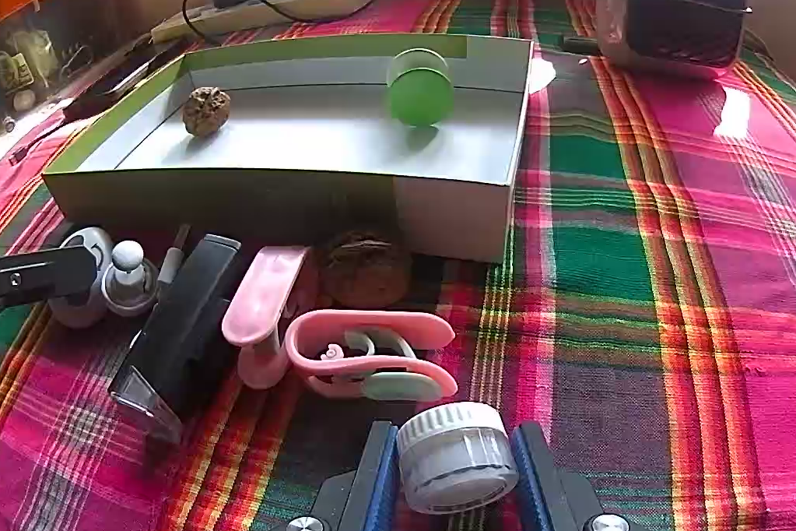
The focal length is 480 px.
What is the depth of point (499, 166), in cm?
20.8
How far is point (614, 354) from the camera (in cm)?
14.6
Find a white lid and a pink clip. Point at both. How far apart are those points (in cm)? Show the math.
White lid: pixel (447, 418), depth ≈ 10.7 cm
Pink clip: pixel (278, 288), depth ≈ 13.6 cm
Gap in the image plane ≈ 5.9 cm
Depth gap = 13.6 - 10.7 = 2.9 cm
Distance = √(gap in the image plane² + depth gap²) = √(5.9² + 2.9²) = 6.6 cm
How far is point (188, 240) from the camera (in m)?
0.16
